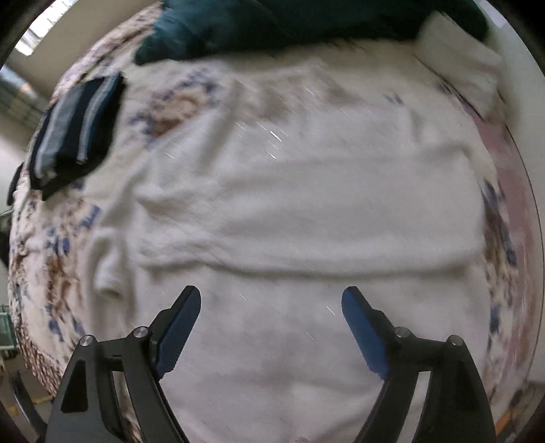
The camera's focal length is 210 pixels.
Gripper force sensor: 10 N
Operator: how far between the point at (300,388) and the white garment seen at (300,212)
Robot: 8.1 inches
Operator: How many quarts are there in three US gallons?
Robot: 12 quarts
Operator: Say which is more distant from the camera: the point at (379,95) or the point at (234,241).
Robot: the point at (379,95)
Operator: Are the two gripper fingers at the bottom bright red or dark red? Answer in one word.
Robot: Black
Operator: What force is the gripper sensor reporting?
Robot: The gripper sensor is reporting a force of 10 N.
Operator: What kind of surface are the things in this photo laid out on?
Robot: They are laid out on a light cloth with a floral pattern.
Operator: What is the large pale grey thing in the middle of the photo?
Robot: It is a piece of cloth, probably a garment, that is partly folded over.
